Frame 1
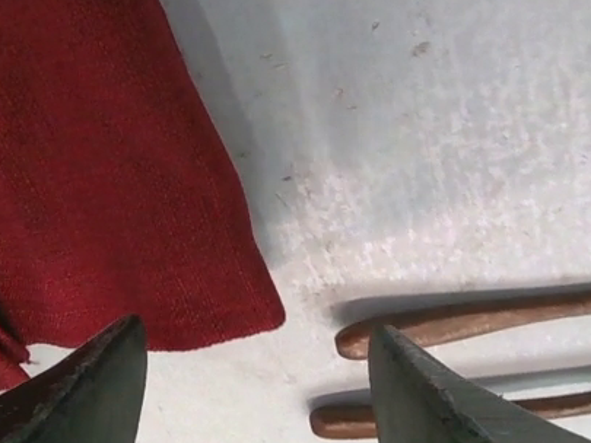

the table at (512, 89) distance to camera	14.8 centimeters
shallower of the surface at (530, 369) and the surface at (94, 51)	the surface at (94, 51)
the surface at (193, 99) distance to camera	14.8 centimeters
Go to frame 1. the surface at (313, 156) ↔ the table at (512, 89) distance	4.8 centimeters
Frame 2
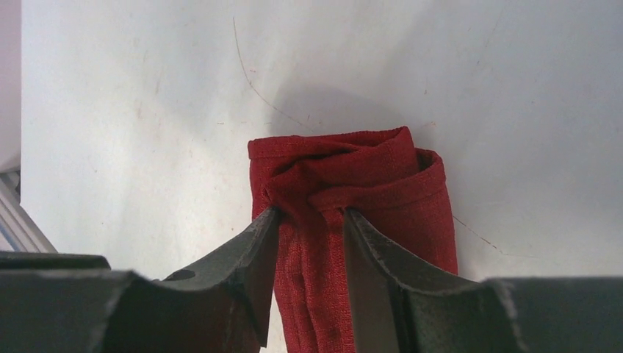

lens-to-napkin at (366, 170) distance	12.9 centimeters
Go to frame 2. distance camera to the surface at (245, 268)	8.0 centimeters
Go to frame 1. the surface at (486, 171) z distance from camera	15.9 centimeters
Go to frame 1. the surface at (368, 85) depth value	14.8 centimeters
